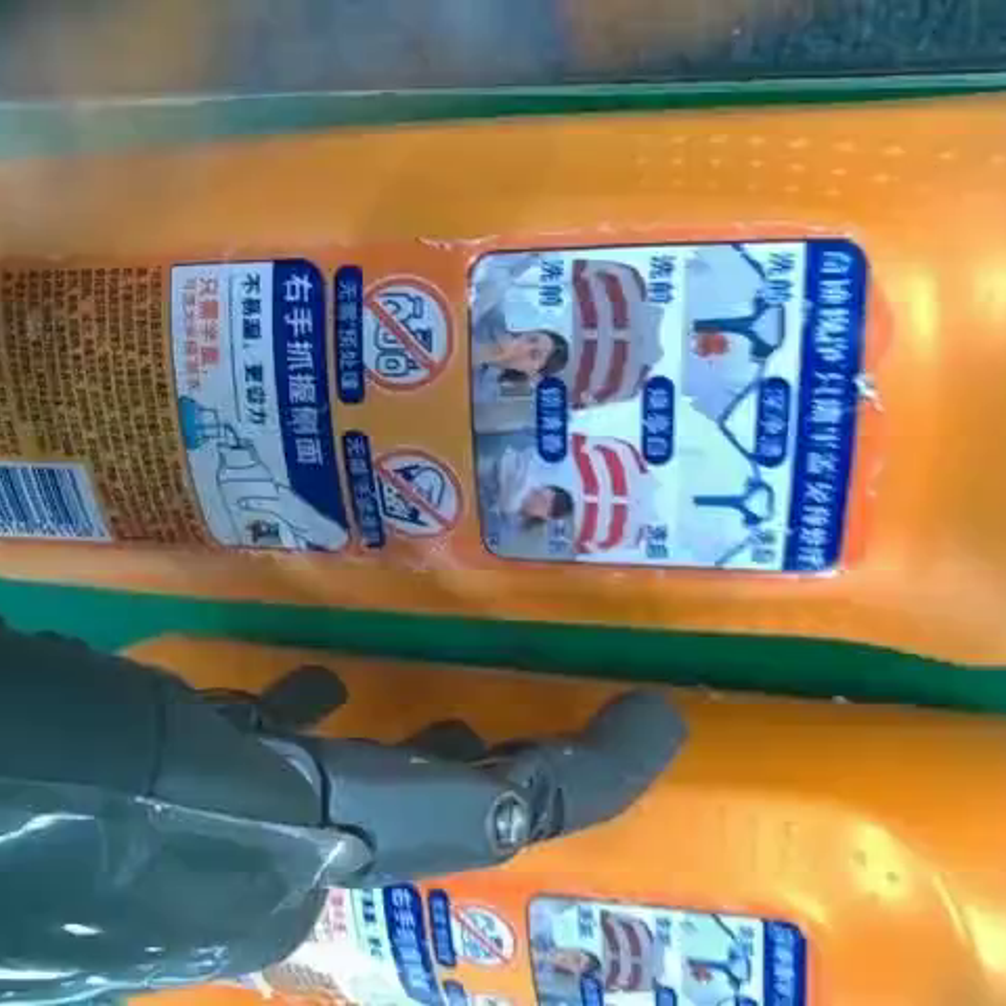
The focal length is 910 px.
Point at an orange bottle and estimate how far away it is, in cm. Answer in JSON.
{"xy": [862, 372], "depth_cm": 11.7}
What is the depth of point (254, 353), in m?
0.14
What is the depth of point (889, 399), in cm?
11.7
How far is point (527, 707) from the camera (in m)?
0.20
